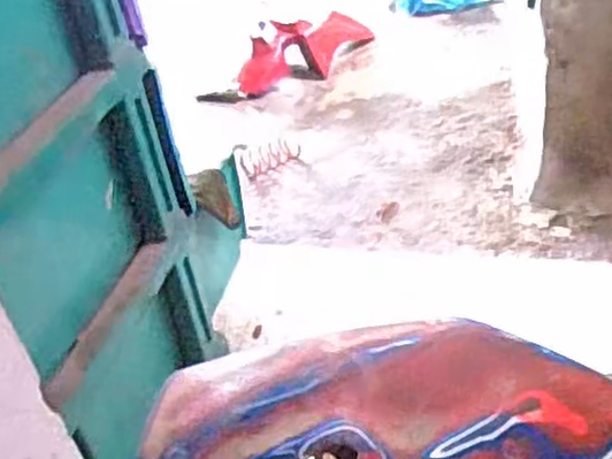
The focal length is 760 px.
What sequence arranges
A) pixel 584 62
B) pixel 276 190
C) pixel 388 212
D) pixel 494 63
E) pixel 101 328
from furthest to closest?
1. pixel 494 63
2. pixel 276 190
3. pixel 388 212
4. pixel 584 62
5. pixel 101 328

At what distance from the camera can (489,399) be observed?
261mm

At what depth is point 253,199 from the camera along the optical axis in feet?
5.068

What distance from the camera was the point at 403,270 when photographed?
1236mm

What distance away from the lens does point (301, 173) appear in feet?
5.159

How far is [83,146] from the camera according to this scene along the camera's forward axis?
711 mm

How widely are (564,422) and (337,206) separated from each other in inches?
47.23

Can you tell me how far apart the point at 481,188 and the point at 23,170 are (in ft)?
3.146

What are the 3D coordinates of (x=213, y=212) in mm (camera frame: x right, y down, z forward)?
(-113, -22, 971)

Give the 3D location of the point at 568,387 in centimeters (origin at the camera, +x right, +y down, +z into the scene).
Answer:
(10.0, 5.9, 28.4)

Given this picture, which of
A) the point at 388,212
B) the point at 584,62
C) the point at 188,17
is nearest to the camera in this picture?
the point at 584,62

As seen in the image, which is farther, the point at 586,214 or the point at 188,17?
the point at 188,17

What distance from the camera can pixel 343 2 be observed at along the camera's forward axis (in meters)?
2.244

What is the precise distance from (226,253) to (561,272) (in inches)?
20.89

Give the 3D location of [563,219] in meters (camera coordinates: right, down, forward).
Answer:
(0.456, -0.018, 1.315)

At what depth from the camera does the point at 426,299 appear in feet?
3.799

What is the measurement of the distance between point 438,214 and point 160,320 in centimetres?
69.1

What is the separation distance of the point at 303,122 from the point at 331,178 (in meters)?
0.244

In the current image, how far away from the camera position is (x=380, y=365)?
253 millimetres

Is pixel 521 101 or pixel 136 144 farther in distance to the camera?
pixel 521 101

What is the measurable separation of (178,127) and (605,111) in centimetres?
92.9

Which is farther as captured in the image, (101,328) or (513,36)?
(513,36)

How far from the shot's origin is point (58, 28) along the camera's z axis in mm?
664
